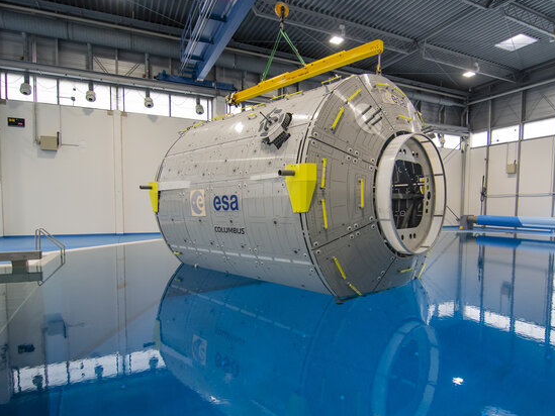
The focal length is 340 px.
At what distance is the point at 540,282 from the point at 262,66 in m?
12.2

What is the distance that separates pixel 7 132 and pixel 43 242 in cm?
428

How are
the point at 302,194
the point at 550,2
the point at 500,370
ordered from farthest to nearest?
the point at 550,2, the point at 302,194, the point at 500,370

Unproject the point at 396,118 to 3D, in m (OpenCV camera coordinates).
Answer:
(1.61, -1.19, 4.47)

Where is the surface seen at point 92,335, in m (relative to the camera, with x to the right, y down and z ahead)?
(-1.79, 1.26, 3.46)

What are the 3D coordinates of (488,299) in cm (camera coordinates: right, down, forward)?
(288, 124, 429)

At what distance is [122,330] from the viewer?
141 inches

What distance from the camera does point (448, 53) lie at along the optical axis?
559 inches

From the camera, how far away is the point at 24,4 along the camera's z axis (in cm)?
1170

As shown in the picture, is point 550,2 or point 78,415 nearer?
point 78,415

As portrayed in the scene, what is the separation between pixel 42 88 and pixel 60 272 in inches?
377

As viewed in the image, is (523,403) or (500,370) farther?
(500,370)

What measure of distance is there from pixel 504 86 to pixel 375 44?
54.6 ft

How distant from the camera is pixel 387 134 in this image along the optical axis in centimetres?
424

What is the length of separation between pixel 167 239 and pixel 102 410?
4639mm

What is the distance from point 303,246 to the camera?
3.83m

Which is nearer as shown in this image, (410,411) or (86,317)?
(410,411)

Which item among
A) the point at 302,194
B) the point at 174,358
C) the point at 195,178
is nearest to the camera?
the point at 174,358

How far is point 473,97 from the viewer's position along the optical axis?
18.9 metres

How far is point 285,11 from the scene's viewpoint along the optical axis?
6600 millimetres

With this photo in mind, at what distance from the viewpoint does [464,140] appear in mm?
19572

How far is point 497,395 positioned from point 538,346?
1.13 metres

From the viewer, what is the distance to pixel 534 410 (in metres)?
1.93
